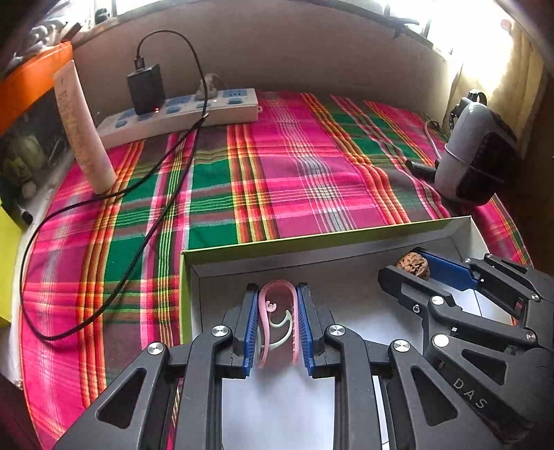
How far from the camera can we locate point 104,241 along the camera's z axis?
14.0 cm

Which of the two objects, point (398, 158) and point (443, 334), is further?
point (398, 158)

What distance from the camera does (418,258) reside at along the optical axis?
0.406ft

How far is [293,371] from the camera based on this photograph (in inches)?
4.15

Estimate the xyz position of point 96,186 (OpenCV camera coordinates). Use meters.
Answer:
(-0.188, -0.051, 0.160)

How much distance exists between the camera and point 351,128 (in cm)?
26.6

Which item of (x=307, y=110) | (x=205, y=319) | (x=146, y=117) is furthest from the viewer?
(x=307, y=110)

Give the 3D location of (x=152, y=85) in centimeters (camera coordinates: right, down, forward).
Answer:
(-16.3, -19.7, 19.2)

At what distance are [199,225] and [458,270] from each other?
190 mm

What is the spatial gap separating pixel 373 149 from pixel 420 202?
0.096 m

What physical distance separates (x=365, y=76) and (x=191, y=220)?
472 mm

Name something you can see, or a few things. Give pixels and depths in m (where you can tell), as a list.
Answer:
- pale tube [83, 128]
- walnut [414, 265]: 0.121 m
- black charger [145, 88]: 0.190 m
- pink hair clip [277, 320]: 0.110 m
- white power strip [180, 116]: 0.217 m

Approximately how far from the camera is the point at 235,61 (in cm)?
29.1

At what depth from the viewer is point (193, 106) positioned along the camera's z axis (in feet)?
0.738

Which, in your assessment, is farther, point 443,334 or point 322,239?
point 322,239

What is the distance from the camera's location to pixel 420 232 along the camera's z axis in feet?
0.455

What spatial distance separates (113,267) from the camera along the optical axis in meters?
0.129

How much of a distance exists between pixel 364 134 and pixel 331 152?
0.288 feet
